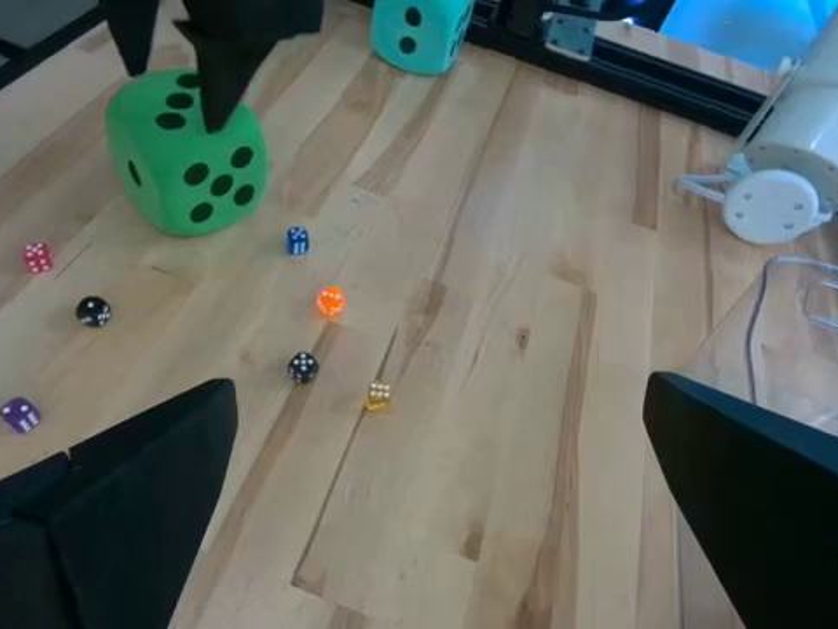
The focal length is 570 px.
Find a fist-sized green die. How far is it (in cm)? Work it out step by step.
Pixel: (191, 172)
Opposite edges: (163, 72), (215, 230)
Size in pixels = √((215 − 163)² + (230 − 72)²) = 166 px
Actual size ≈ 10.3 cm
Distance = focal length × actual size ÷ size in pixels = 570 × 10.3 ÷ 166 = 35.4 cm
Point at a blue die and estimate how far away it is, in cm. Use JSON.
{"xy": [295, 235], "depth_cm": 39.5}
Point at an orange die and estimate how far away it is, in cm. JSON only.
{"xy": [330, 297], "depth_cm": 37.0}
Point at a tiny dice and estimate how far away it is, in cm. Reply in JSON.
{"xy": [37, 252], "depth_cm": 34.8}
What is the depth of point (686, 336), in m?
0.423
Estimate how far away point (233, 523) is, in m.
0.289
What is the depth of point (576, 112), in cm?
57.8
